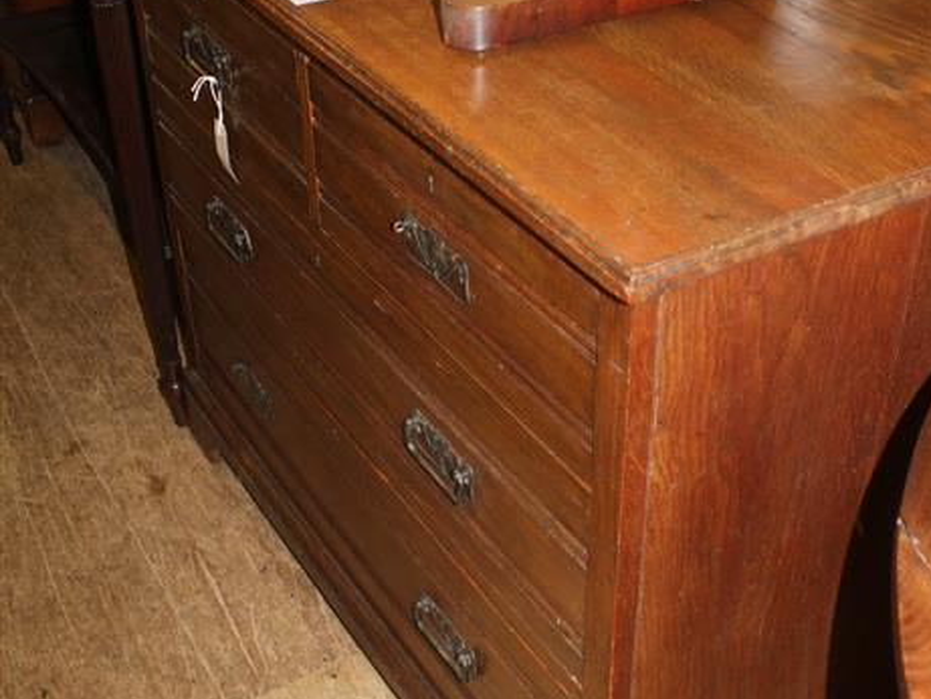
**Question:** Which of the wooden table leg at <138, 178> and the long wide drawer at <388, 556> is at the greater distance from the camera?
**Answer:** the wooden table leg

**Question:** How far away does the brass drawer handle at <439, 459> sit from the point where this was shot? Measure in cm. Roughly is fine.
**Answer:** 215 cm

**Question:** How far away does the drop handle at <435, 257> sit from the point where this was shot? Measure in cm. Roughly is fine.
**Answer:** 200 cm

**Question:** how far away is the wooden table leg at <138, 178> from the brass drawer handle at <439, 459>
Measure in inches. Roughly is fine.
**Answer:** 35 in

